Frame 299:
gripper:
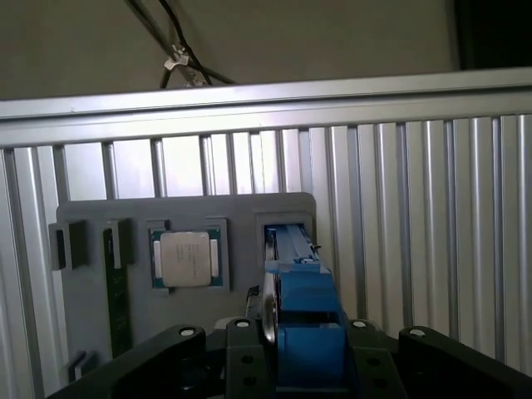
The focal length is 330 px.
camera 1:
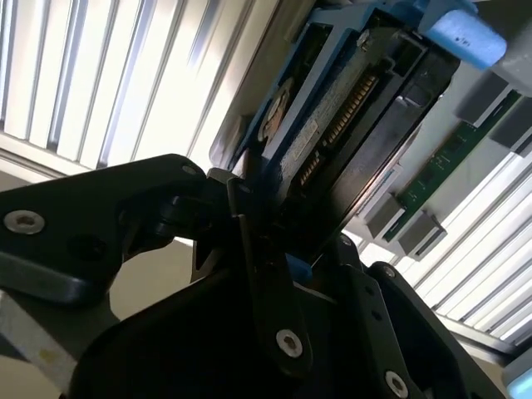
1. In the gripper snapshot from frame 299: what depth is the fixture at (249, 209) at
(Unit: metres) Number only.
0.266
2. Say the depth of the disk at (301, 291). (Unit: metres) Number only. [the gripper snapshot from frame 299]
0.120
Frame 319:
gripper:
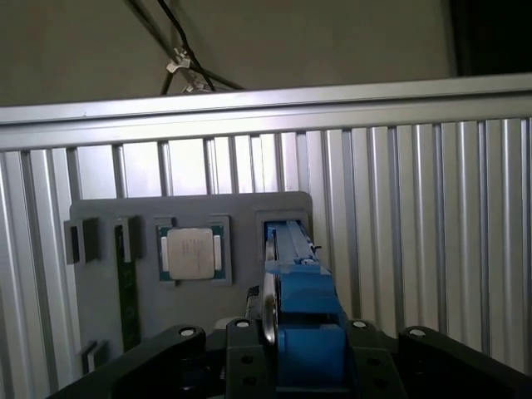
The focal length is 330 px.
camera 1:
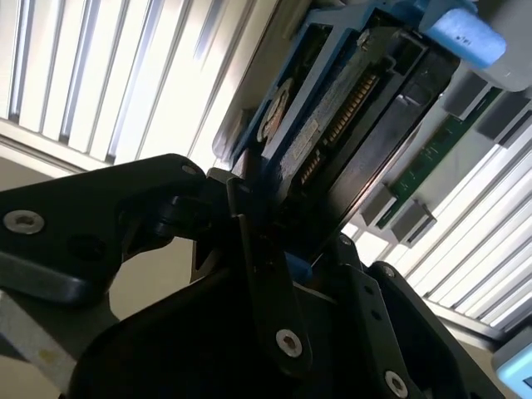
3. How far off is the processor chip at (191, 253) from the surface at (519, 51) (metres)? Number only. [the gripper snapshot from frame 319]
1.096
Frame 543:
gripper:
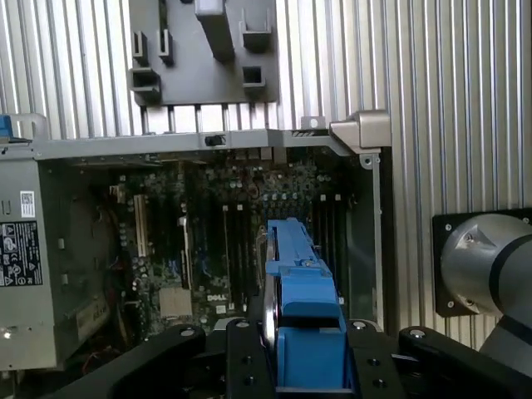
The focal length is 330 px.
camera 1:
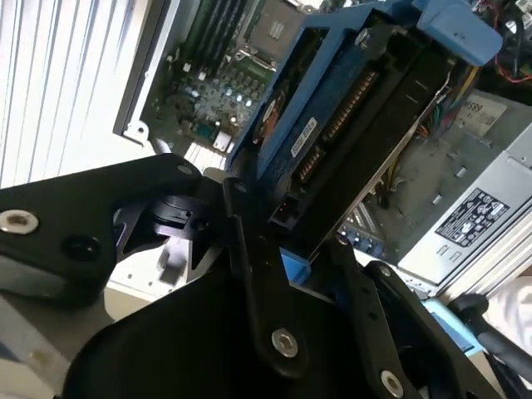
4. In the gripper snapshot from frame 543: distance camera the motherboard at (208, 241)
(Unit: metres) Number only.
0.475
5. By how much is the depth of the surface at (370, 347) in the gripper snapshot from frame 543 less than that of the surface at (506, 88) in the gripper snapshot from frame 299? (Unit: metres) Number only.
0.182
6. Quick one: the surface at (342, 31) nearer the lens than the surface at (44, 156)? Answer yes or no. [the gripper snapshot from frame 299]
No
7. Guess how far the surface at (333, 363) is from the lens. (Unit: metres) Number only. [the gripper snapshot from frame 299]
0.106
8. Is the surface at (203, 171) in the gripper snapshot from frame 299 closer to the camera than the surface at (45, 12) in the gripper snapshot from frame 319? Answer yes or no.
Yes
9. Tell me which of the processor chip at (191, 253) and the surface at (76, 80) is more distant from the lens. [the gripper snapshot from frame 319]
surface at (76, 80)
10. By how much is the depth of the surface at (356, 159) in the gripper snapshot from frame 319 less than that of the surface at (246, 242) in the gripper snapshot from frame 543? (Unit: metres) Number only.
0.184
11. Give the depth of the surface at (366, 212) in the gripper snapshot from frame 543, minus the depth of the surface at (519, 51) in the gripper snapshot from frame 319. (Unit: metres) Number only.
-0.535
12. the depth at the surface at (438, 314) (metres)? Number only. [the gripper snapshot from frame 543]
0.516
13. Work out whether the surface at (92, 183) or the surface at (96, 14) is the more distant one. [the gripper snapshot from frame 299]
surface at (96, 14)
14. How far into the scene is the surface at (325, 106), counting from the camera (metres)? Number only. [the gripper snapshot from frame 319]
0.289
